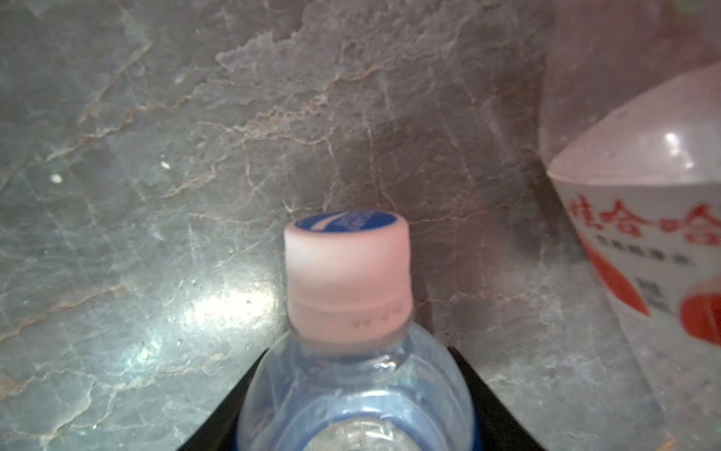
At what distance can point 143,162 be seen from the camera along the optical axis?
0.09 m

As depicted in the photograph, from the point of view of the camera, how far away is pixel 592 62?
0.09 metres

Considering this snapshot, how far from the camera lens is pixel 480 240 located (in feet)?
0.33

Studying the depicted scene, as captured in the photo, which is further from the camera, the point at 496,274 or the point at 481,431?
the point at 496,274

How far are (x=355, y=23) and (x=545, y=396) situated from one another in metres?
0.16

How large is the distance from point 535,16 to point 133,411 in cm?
21.1

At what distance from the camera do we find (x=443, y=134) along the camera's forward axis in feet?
0.30

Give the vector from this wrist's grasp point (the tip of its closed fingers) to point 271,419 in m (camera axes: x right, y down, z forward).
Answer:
(-0.020, -0.004, -0.031)

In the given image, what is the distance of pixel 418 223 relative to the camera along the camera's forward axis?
97 millimetres

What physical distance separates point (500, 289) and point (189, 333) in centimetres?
12.7

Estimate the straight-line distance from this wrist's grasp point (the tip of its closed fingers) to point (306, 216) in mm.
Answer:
54

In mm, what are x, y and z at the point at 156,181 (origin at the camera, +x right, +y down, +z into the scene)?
(-71, -12, 91)

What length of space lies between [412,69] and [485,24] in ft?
0.09

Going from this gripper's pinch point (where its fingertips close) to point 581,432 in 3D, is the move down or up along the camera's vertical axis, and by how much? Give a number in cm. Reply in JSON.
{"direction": "down", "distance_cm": 4.4}

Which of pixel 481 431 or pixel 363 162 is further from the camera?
pixel 363 162

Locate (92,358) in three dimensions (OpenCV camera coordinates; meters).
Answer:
(-0.107, 0.053, 0.103)

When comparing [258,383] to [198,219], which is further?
[198,219]

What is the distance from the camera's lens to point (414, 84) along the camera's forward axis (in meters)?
0.09

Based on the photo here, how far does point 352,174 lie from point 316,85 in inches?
1.21

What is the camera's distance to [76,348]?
0.10 m

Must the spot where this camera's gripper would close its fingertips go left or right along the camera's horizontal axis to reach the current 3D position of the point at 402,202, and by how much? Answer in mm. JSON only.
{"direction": "right", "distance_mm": 19}

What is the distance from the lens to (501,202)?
97mm

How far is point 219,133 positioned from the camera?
88 millimetres

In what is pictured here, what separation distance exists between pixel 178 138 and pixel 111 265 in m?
0.05

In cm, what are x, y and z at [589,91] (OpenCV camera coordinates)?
(8.4, -4.3, 9.0)
